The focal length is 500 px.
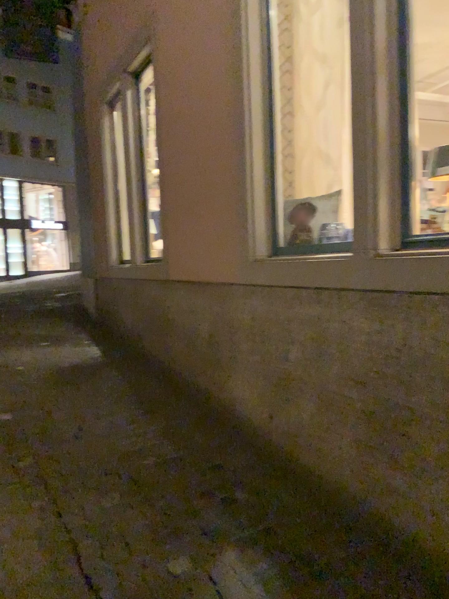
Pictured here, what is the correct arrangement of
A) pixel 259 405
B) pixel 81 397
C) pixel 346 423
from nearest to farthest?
pixel 346 423, pixel 259 405, pixel 81 397

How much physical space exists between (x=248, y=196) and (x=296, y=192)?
33cm

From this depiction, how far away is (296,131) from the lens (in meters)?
3.12

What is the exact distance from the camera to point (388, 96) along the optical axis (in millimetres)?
2123

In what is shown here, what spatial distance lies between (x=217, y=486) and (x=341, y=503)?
0.64m

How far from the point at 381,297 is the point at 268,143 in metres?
1.44

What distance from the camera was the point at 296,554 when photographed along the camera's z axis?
2.07 metres

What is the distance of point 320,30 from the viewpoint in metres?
2.98

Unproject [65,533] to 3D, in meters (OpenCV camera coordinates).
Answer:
(-0.71, 1.08, 2.24)

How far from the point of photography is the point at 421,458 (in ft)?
6.28

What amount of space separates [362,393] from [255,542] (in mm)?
797

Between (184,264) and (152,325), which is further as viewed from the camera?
(152,325)

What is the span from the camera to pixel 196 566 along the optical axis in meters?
2.01

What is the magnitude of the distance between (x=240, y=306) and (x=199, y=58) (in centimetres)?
183

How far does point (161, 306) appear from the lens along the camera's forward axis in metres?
4.47

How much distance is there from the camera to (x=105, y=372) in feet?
14.8

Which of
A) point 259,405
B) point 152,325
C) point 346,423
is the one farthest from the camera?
point 152,325

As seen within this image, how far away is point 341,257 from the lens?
236 centimetres

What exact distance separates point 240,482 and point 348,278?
122cm

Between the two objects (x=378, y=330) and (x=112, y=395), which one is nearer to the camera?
(x=378, y=330)

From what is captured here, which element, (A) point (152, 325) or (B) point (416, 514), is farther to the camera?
(A) point (152, 325)

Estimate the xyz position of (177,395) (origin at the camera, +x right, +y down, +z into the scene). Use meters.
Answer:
(-0.36, 0.81, 3.92)

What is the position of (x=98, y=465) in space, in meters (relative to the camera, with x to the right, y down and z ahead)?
(-0.71, 0.98, 2.84)
